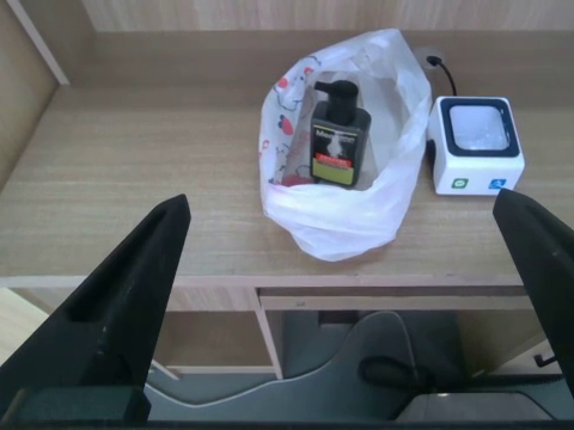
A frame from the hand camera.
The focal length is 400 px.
[request] Before I do anything, I need to know how wide the bag is.
[reply] 194 millimeters
[request] please estimate depth for the bag
[reply] 382 millimeters
